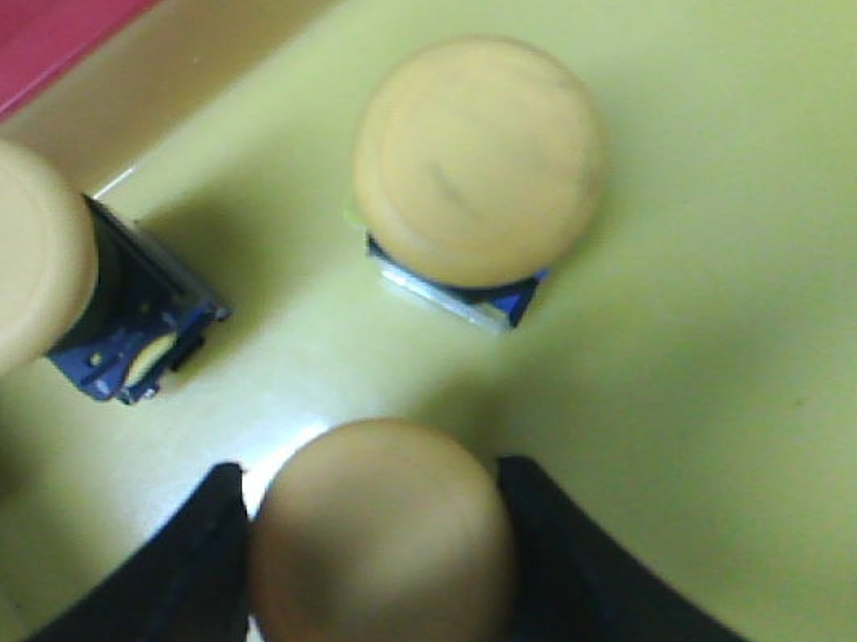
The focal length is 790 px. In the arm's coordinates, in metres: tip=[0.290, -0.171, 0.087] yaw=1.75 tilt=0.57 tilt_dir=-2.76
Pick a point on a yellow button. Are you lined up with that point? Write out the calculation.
Yellow button: pixel (383, 563)
Where the gripper would land: (389, 523)
Offset right in the picture ≈ 0.001 m
Offset up in the picture ≈ -0.003 m
Picture right, in the arm's axes = (cos(yaw), sin(yaw)) = (cos(1.75), sin(1.75)) = (-0.178, 0.984)
Picture up, in the arm's axes = (-sin(yaw), cos(yaw)) = (-0.984, -0.178)
Move = offset right · picture right + offset up · picture up = 0.001 · (-0.178, 0.984) + (-0.003) · (-0.984, -0.178) = (0.003, 0.002) m
Goal = tip + move = (0.290, -0.171) + (0.003, 0.002) = (0.293, -0.169) m
Length of the move = √(0.003² + 0.002²) = 0.004 m
Lined up (within 0.02 m)? 0.004 < 0.02, so yes
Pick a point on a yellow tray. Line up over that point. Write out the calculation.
Yellow tray: pixel (714, 357)
Where the gripper would land: (389, 523)
Offset right in the picture ≈ 0.067 m
Offset up in the picture ≈ 0.031 m
Picture right, in the arm's axes = (cos(yaw), sin(yaw)) = (cos(1.75), sin(1.75)) = (-0.178, 0.984)
Picture up, in the arm's axes = (-sin(yaw), cos(yaw)) = (-0.984, -0.178)
Move = offset right · picture right + offset up · picture up = 0.067 · (-0.178, 0.984) + 0.031 · (-0.984, -0.178) = (-0.042, 0.060) m
Goal = tip + move = (0.290, -0.171) + (-0.042, 0.060) = (0.248, -0.111) m
Length of the move = √((-0.042)² + 0.060²) = 0.073 m
Lined up before the move (within 0.02 m)? 0.073 ≥ 0.02, so no
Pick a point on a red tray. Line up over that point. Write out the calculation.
Red tray: pixel (5, 20)
Where the gripper would land: (389, 523)
Offset right in the picture ≈ -0.106 m
Offset up in the picture ≈ 0.125 m
Picture right, in the arm's axes = (cos(yaw), sin(yaw)) = (cos(1.75), sin(1.75)) = (-0.178, 0.984)
Picture up, in the arm's axes = (-sin(yaw), cos(yaw)) = (-0.984, -0.178)
Move = offset right · picture right + offset up · picture up = -0.106 · (-0.178, 0.984) + 0.125 · (-0.984, -0.178) = (-0.104, -0.127) m
Goal = tip + move = (0.290, -0.171) + (-0.104, -0.127) = (0.186, -0.298) m
Length of the move = √((-0.104)² + (-0.127)²) = 0.164 m
Lined up before the move (within 0.02 m)? 0.164 ≥ 0.02, so no
